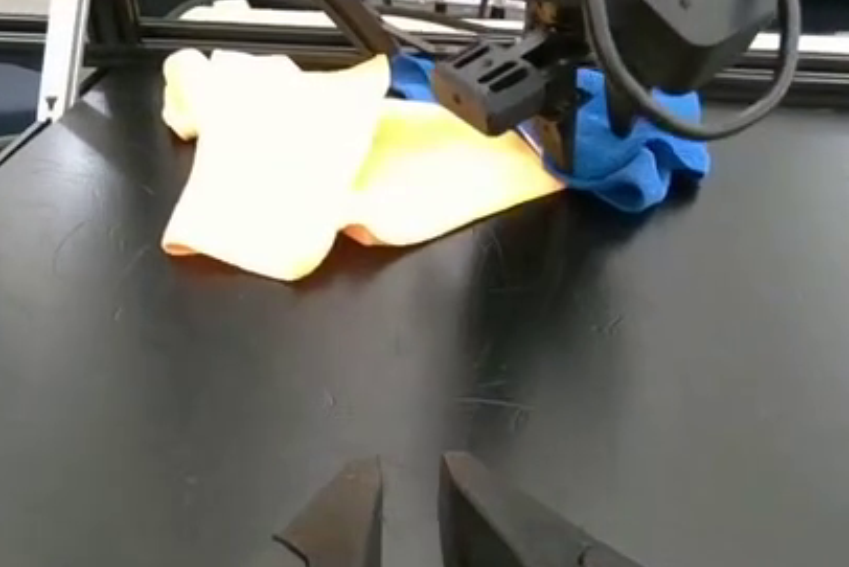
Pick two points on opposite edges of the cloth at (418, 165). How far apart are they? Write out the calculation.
Actual size ~ 20.8 cm
Edges: (193, 165), (542, 165)
Size in pixels = 542 - 193 = 349 px
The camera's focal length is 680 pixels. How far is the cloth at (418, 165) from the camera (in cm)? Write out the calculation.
Depth = focal length * actual size / size in pixels = 680 * 20.8 / 349 = 40.5 cm
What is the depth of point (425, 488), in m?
0.246
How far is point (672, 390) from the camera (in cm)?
28.4
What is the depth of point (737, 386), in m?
0.286
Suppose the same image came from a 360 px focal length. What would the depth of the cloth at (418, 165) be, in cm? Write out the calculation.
Depth = focal length * actual size / size in pixels = 360 * 20.8 / 349 = 21.5 cm
